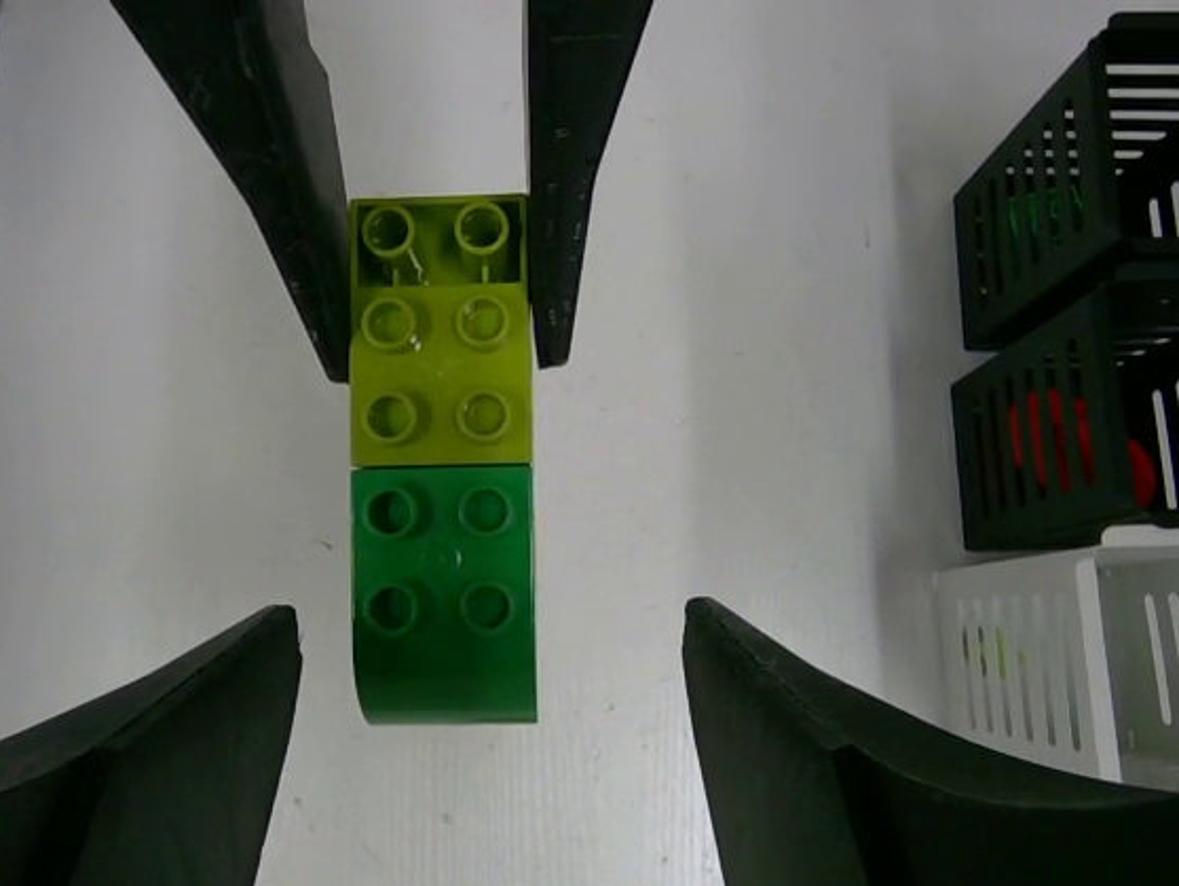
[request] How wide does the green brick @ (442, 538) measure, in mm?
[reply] 30 millimeters.
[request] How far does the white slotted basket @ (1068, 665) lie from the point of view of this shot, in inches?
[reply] 10.3 inches.
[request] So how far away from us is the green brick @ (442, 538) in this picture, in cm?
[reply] 14.1 centimeters.
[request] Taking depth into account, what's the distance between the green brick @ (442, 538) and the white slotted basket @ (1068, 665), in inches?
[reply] 8.9 inches.
